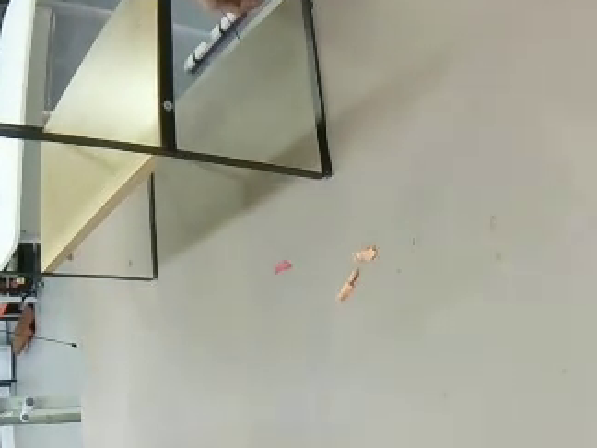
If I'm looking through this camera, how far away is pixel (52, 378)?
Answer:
In this image, the depth of pixel (52, 378) is roughly 471.1 centimeters.
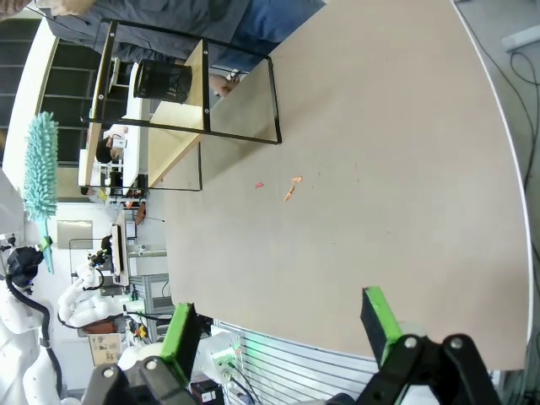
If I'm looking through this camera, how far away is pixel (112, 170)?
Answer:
In this image, the depth of pixel (112, 170) is roughly 449.3 centimeters.
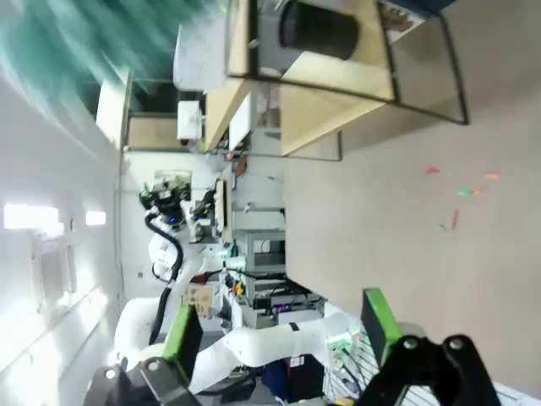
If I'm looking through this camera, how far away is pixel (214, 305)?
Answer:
In this image, the depth of pixel (214, 305) is roughly 311.6 centimeters.
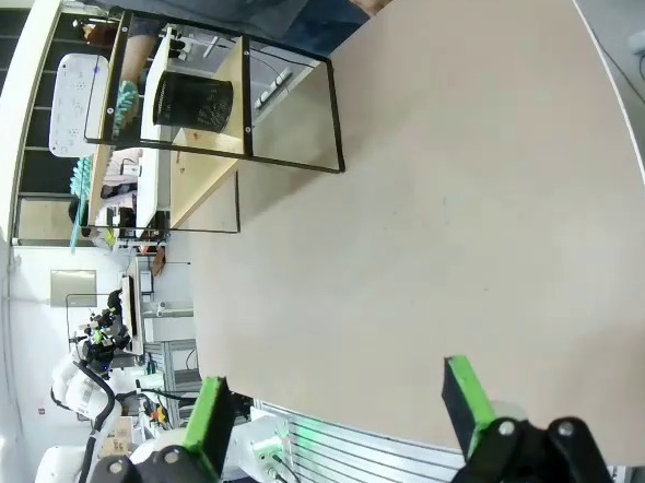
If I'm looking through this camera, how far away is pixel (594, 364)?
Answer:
In this image, the depth of pixel (594, 364) is roughly 27.2 centimeters.
